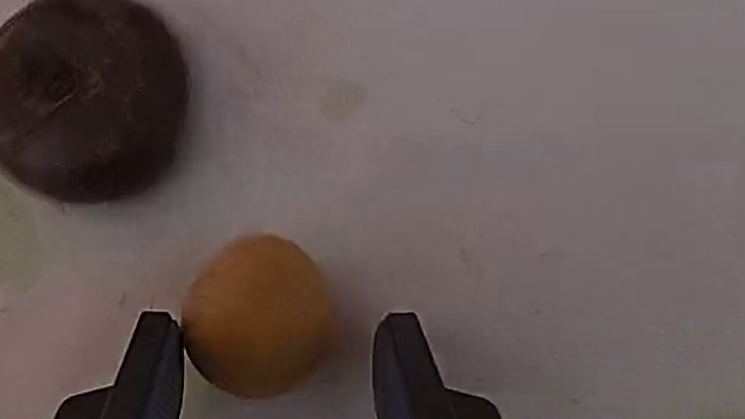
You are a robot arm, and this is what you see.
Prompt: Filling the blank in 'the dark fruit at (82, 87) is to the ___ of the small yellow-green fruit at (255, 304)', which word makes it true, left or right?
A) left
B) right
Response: A

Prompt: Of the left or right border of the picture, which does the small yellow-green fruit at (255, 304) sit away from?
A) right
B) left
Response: A

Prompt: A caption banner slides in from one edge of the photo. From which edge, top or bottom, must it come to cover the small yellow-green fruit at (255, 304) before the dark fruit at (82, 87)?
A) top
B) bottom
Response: B

